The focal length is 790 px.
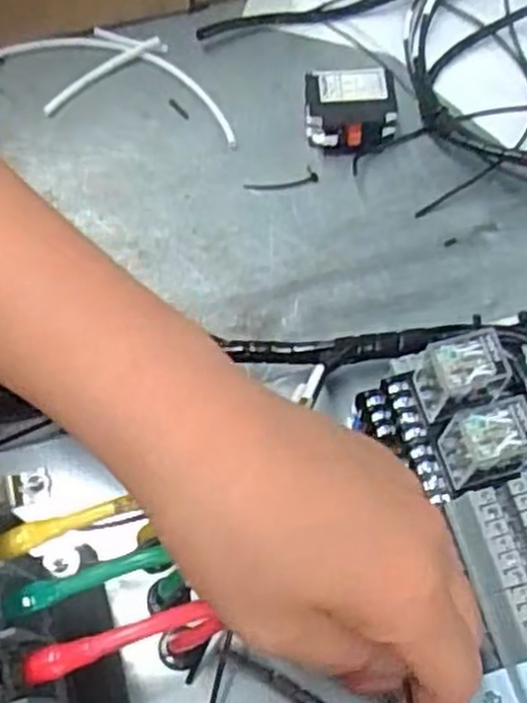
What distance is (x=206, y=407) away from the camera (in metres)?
0.227

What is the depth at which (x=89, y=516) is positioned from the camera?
10.21 inches

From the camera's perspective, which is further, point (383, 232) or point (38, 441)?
point (383, 232)

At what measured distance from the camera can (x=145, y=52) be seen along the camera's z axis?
1.516ft

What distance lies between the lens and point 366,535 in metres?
0.224

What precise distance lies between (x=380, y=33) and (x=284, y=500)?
34.8cm

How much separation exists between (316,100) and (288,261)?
0.294ft

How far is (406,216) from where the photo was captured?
1.364 feet

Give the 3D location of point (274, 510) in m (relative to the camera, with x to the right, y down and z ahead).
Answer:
(0.003, 0.045, 0.220)

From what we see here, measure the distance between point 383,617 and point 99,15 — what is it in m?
0.379

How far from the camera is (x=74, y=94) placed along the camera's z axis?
1.491ft

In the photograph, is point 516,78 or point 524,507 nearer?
point 524,507

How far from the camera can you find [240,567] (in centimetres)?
22.5

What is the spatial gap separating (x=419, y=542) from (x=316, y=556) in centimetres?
3.4

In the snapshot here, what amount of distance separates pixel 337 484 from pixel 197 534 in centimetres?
4.3

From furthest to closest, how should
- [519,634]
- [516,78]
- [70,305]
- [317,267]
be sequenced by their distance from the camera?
[516,78], [317,267], [519,634], [70,305]

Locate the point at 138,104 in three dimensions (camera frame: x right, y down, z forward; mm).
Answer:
(-69, -137, 452)

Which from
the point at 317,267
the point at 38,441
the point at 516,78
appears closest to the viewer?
the point at 38,441

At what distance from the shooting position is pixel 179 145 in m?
0.437

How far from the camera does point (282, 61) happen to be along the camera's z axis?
1.532ft

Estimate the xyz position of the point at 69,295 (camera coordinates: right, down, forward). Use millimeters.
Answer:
(-57, -16, 238)

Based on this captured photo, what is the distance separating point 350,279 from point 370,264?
0.53 inches

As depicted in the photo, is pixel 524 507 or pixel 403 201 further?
pixel 403 201
